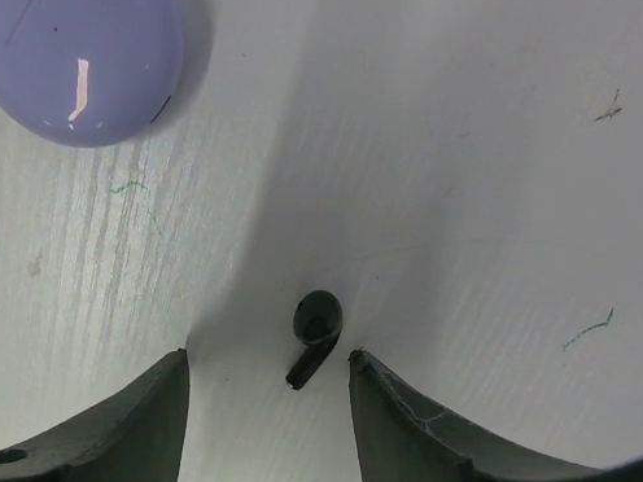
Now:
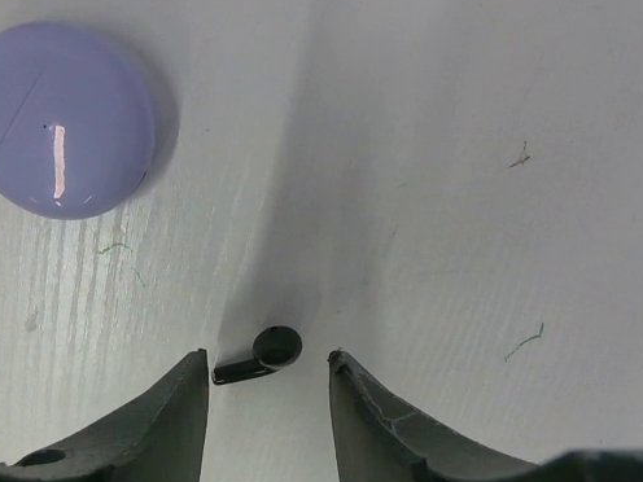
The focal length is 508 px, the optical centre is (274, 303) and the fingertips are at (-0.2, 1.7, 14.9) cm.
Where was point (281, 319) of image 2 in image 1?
[315, 282]
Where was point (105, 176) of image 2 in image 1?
[123, 99]
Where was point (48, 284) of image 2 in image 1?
[55, 223]
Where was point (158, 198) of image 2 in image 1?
[183, 133]
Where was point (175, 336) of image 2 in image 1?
[191, 293]
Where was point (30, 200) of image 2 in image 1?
[41, 122]
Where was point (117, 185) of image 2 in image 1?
[135, 110]
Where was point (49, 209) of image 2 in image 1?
[60, 133]
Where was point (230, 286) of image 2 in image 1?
[255, 240]
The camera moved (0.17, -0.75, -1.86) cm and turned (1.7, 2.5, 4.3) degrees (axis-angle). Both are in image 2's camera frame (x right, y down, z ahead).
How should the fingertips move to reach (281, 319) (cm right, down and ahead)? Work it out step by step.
In image 1: (315, 282)
Lens distortion: small
Without the rotation = (315, 282) rotated by (-1.7, -2.5, -4.3) degrees = (292, 295)
Disparity in y = 295 - 319 = -24 px
Pixels from centre = 295 - 303 = -8 px
Depth = (focal length · move down - pixels from centre · move ahead) / disparity = (508 · (-0.75) - (-8) · (-1.86)) / (-24) = (-381 - 14.88) / (-24) = -395.88 / (-24) = 16.5 cm
Right of the camera = (x - centre x) · depth / focal length = (281 - 274) · 16.5 / 508 = 0.2 cm
Down from the camera = (y - centre y) · depth / focal length = (319 - 303) · 16.5 / 508 = 0.5 cm
From the fingertips = (right, down, depth) - fingertips = (0.2, 0.5, 16.5) - (-0.2, 1.7, 14.9) = (0.4, -1.2, 1.6) cm
Between the fingers? no
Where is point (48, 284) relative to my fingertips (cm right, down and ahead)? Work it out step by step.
In image 1: (55, 223)
Lens distortion: small
Without the rotation = (55, 223) rotated by (-1.7, -2.5, -4.3) degrees = (24, 255)
Disparity in y = 255 - 284 = -29 px
Pixels from centre = 255 - 303 = -48 px
Depth = (focal length · move down - pixels from centre · move ahead) / disparity = (508 · (-0.75) - (-48) · (-1.86)) / (-29) = (-381 - 89.28) / (-29) = -470.28 / (-29) = 16.2 cm
Right of the camera = (x - centre x) · depth / focal length = (48 - 274) · 16.2 / 508 = -7.2 cm
Down from the camera = (y - centre y) · depth / focal length = (284 - 303) · 16.2 / 508 = -0.6 cm
From the fingertips = (right, down, depth) - fingertips = (-7.2, -0.6, 16.2) - (-0.2, 1.7, 14.9) = (-7.0, -2.3, 1.3) cm
Between the fingers? no
